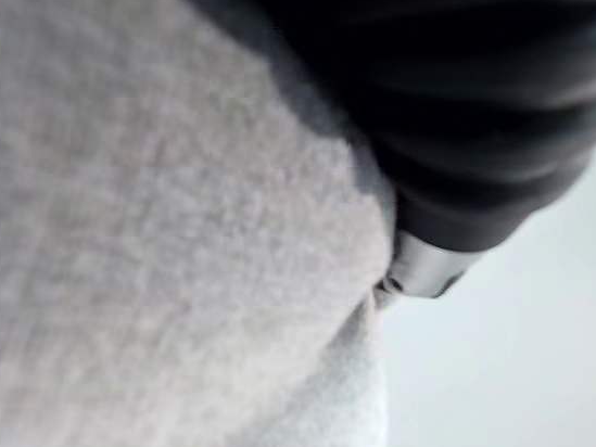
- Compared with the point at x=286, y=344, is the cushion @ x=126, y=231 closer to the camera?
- yes
